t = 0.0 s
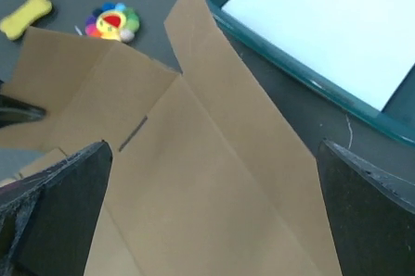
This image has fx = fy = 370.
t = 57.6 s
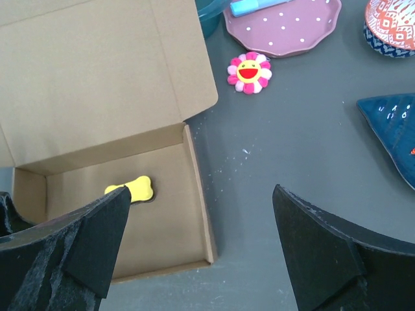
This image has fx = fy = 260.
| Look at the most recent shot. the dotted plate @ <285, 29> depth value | 43.3 cm |
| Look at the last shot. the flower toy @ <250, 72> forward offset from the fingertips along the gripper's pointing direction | 28.6 cm |
